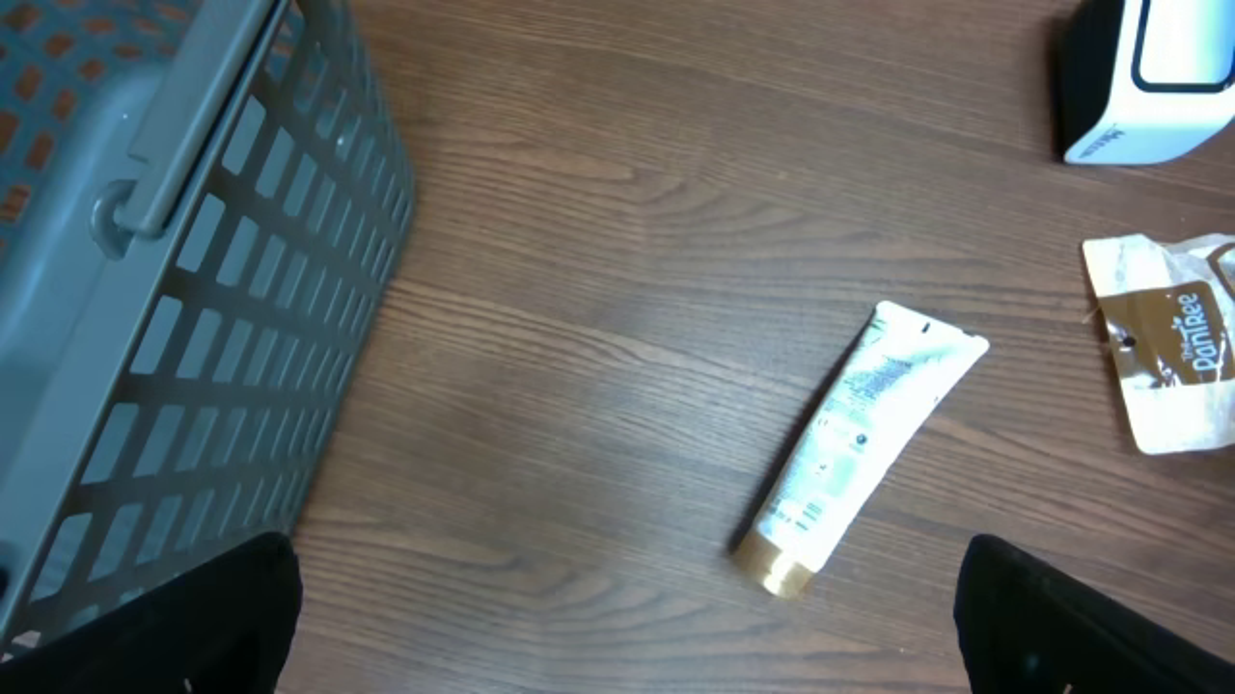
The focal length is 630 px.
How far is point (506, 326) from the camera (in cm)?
44.4
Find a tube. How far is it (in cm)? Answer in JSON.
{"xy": [915, 353], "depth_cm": 41.0}
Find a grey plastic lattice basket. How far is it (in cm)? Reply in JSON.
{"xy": [207, 170], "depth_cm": 19.0}
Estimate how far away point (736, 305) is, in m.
0.449
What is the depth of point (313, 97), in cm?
25.2
